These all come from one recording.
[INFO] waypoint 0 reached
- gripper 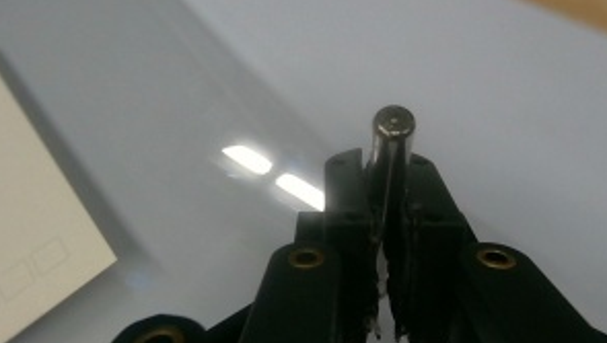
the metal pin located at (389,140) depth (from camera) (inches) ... 3.2
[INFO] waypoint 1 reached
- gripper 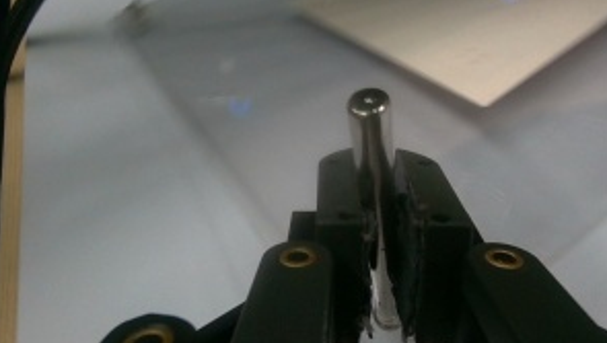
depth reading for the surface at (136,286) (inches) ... 6.4
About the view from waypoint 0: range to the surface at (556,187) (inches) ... 5.8
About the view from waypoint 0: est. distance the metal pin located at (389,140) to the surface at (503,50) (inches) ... 5.2
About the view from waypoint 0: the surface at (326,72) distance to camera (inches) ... 7.2
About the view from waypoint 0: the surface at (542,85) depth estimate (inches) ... 6.8
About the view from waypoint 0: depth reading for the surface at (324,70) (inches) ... 7.2
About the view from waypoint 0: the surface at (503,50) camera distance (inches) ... 7.2
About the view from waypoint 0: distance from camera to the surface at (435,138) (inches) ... 6.4
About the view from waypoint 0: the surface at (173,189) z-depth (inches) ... 6.2
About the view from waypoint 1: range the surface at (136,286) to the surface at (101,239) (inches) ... 1.1
